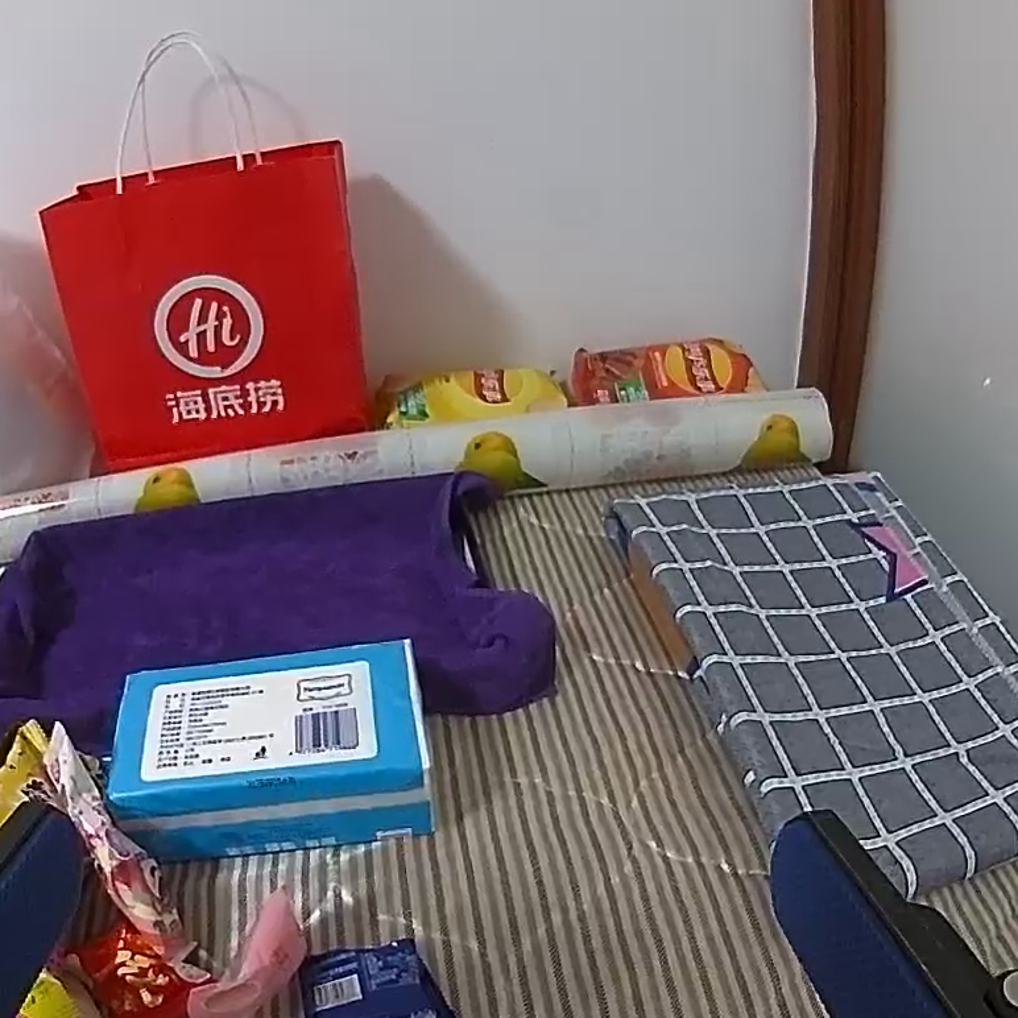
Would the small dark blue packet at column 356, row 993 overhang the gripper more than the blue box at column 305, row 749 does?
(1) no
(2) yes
1
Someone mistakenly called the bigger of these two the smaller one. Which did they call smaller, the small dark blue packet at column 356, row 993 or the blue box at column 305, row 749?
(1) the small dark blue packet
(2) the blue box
2
